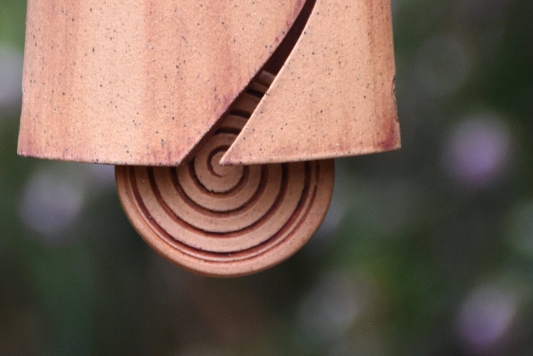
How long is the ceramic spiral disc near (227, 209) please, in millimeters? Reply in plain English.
I'd guess 59 millimeters.
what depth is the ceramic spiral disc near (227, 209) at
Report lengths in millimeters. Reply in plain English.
Estimated at 476 millimeters.
